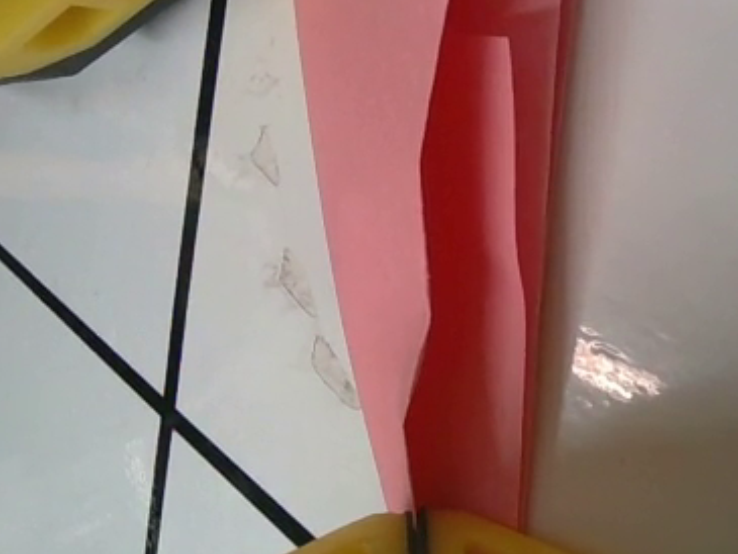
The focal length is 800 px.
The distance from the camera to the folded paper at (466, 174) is 8 cm.
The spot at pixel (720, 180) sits 7 cm from the camera.
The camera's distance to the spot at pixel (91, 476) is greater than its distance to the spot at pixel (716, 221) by 10 cm.
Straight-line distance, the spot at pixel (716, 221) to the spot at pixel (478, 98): 3 cm.
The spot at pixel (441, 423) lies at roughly 9 cm from the camera.
